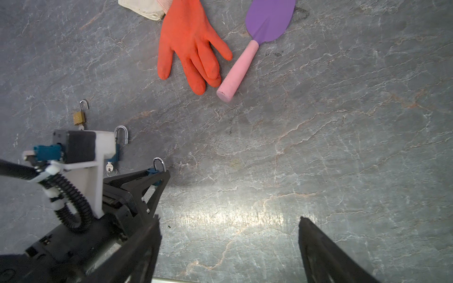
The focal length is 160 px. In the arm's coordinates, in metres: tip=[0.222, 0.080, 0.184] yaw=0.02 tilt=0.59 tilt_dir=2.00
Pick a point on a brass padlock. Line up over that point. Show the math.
Brass padlock: at (79, 115)
Going straight down, the gripper lands at: (254, 175)
Offset right in the image ≈ -0.388 m
Offset up in the image ≈ 0.113 m
Image right, in the arm's axes = (cos(yaw), sin(yaw)) = (cos(0.02), sin(0.02)) = (1.000, 0.020)
Image up, in the arm's axes = (-sin(yaw), cos(yaw)) = (-0.020, 1.000)
Move = offset right × image right + offset up × image up = -0.388 × (1.000, 0.020) + 0.113 × (-0.020, 1.000) = (-0.390, 0.105) m
New position = tip + move = (0.222, 0.080) + (-0.390, 0.105) = (-0.168, 0.185) m
Length of the move = √((-0.390)² + 0.105²) = 0.404 m
Lined up to begin with (within 0.02 m)? 0.404 ≥ 0.02, so no
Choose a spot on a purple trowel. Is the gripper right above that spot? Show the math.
Purple trowel: at (269, 14)
Going straight down, the gripper lands at: (254, 175)
Offset right in the image ≈ 0.029 m
Offset up in the image ≈ 0.243 m
Image right, in the arm's axes = (cos(yaw), sin(yaw)) = (cos(0.02), sin(0.02)) = (1.000, 0.020)
Image up, in the arm's axes = (-sin(yaw), cos(yaw)) = (-0.020, 1.000)
Move = offset right × image right + offset up × image up = 0.029 × (1.000, 0.020) + 0.243 × (-0.020, 1.000) = (0.024, 0.244) m
New position = tip + move = (0.222, 0.080) + (0.024, 0.244) = (0.246, 0.324) m
Length of the move = √(0.024² + 0.244²) = 0.245 m
Lined up (within 0.02 m)? 0.245 ≥ 0.02, so no
